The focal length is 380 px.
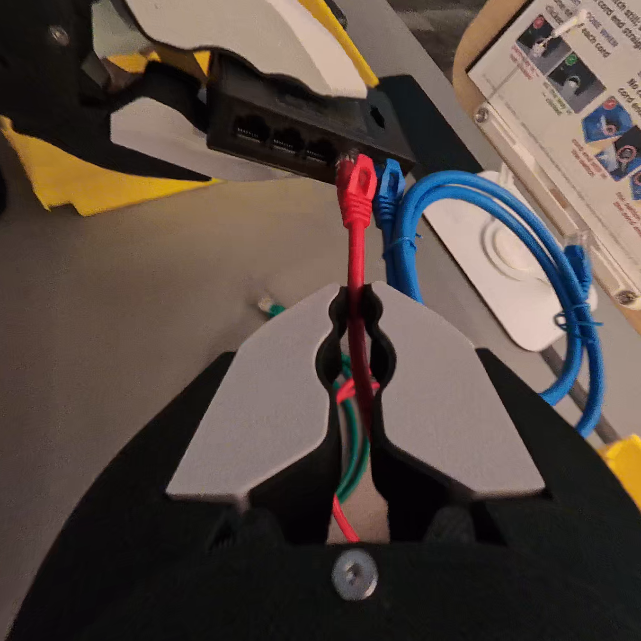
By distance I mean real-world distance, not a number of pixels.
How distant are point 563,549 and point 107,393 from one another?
1.034 ft

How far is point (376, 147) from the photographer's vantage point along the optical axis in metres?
0.15

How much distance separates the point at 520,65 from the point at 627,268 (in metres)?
0.19

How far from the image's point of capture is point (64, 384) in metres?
0.30

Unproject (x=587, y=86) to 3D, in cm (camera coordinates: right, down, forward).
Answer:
(20.6, -18.0, 26.4)

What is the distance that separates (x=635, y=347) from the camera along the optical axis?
1.435 feet

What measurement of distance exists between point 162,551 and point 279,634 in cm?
2.3

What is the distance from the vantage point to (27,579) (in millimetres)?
258

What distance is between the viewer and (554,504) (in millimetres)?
59

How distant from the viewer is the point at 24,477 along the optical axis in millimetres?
277

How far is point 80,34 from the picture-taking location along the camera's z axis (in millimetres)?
134

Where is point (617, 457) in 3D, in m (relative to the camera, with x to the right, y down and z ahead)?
(0.236, 0.107, 0.280)

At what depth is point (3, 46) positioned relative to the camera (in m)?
0.13

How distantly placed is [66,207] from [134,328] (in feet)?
0.42

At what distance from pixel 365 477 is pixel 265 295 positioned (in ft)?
0.60

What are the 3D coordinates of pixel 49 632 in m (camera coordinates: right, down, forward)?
(-0.034, 0.039, 0.054)

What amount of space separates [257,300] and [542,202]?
259mm

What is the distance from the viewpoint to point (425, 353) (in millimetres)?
93
